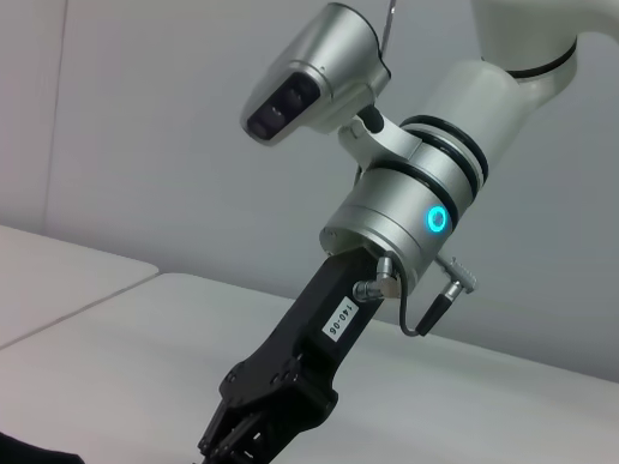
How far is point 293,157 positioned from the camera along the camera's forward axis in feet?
2.659

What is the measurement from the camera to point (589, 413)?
0.665 m

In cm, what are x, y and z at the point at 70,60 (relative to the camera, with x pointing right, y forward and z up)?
(-27.1, 84.1, 19.5)

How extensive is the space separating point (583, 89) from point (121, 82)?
1.630 ft

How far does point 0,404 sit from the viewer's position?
49.5 cm

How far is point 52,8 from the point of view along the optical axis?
831 millimetres

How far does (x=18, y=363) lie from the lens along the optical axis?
556 millimetres

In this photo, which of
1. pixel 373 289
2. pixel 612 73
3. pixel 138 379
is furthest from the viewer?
pixel 612 73

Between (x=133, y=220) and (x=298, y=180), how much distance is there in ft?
0.676

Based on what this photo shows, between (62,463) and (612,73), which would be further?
(612,73)

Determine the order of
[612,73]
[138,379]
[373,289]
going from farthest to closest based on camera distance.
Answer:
[612,73] > [138,379] > [373,289]

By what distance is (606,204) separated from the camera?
0.749 meters

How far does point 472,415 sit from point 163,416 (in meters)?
0.256

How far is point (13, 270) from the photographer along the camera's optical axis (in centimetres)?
74.7

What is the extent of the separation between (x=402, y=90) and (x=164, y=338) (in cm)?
35.3

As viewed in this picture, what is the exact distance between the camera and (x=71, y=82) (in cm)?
84.6

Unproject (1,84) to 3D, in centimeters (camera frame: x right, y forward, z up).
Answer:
(-35.7, 86.3, 17.2)

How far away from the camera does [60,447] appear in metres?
0.457

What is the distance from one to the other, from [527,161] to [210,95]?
0.350 m

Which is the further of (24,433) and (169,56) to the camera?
(169,56)

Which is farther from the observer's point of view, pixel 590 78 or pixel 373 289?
pixel 590 78

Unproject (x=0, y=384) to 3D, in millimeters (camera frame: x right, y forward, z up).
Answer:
(-216, 520, -107)

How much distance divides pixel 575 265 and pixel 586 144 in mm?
127
